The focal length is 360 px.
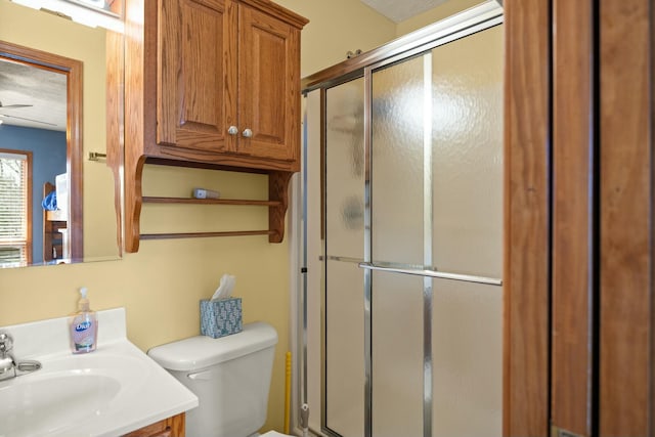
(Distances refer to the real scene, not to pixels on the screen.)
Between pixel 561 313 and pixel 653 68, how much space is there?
0.89 ft

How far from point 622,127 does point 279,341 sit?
1.72m

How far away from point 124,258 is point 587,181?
1.41m

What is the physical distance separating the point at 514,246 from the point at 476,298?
2.76 ft

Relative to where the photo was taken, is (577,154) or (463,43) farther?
(463,43)

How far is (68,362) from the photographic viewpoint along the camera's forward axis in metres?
1.12

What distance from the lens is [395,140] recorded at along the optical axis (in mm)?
1456

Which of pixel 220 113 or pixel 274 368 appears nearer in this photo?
pixel 220 113

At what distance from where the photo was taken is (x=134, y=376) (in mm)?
1039

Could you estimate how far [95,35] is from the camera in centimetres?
126

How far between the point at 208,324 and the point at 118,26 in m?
1.16

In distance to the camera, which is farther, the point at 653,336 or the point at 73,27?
the point at 73,27

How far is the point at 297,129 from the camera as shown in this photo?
5.03 ft

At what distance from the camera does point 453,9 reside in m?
2.22

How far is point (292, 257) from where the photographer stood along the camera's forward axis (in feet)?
6.04

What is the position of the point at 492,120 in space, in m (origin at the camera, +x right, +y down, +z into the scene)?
(0.54, -0.32, 1.17)

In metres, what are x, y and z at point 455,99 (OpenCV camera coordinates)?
(0.45, -0.42, 1.26)

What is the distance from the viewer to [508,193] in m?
0.47

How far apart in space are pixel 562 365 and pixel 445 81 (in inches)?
43.7

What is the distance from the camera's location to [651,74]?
359 mm

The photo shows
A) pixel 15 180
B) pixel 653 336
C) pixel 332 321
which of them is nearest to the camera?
pixel 653 336

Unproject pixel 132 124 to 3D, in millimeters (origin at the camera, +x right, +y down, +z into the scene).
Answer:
(-649, -313, 1201)

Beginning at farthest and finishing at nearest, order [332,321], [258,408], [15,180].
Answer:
[332,321] > [258,408] > [15,180]
